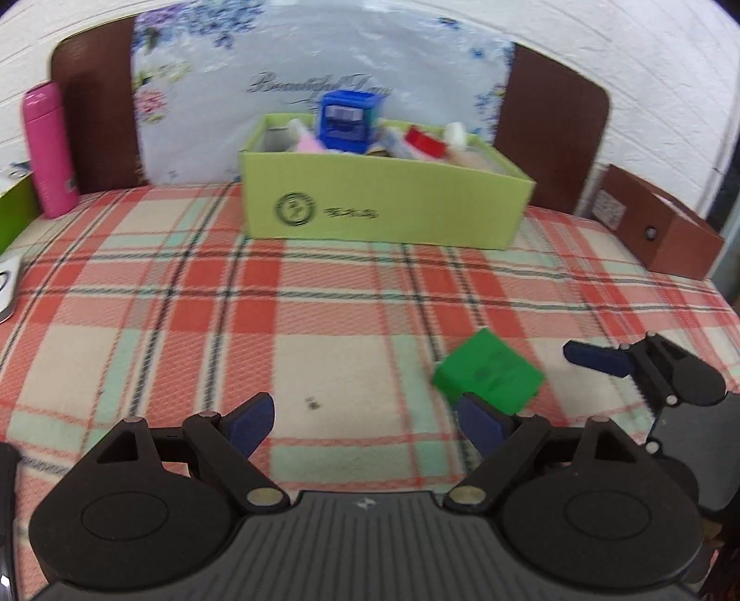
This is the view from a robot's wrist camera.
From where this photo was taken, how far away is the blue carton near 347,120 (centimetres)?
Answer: Its depth is about 29.2 cm.
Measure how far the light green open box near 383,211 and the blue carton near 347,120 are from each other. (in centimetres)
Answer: Approximately 9.7 cm.
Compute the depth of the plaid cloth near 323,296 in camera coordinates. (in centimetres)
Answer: Approximately 26.9 cm.
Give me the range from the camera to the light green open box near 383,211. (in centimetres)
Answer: Maybe 30.8 cm.
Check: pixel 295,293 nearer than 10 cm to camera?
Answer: No.
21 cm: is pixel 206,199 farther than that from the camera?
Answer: Yes.
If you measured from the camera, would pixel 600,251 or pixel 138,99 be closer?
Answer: I'd say pixel 138,99.
